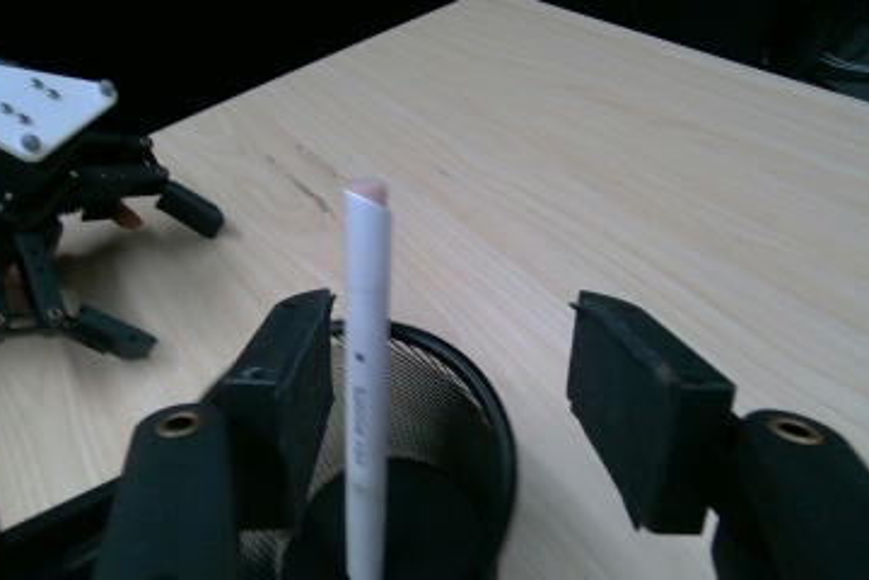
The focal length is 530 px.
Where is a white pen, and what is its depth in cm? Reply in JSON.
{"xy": [368, 213], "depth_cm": 13.2}
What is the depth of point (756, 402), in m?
0.229
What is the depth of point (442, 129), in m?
0.403
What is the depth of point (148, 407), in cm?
26.6
